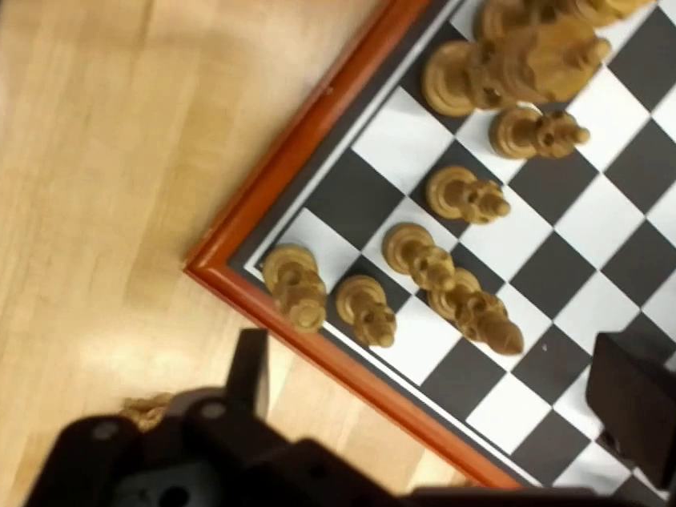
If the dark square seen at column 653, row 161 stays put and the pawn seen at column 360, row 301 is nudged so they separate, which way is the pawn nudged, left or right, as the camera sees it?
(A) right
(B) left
B
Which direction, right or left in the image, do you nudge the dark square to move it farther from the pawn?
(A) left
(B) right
B
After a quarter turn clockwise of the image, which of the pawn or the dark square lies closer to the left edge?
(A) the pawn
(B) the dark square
A
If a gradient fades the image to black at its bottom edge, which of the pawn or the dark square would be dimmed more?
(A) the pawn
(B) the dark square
A
